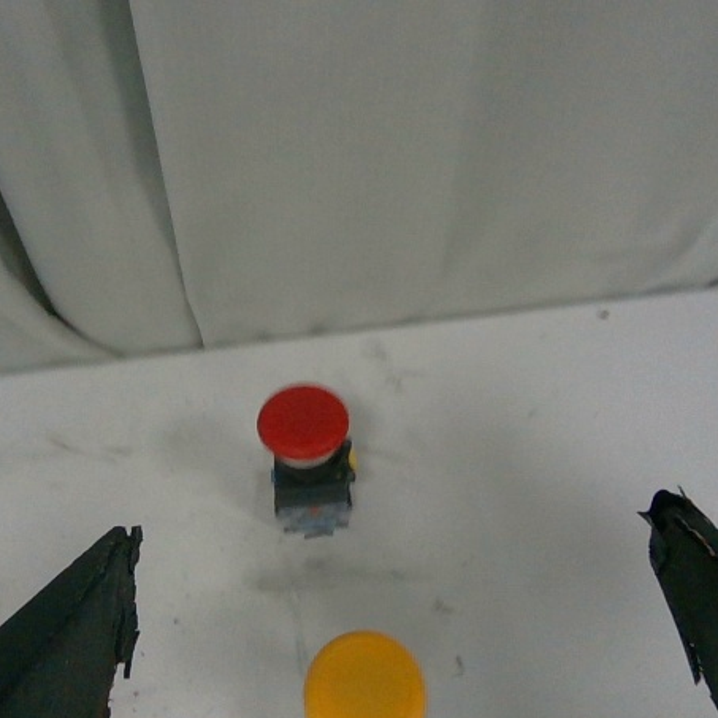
Query: How wide is the red-capped button at [305, 420], for grasping purposes?
Result: 37 millimeters
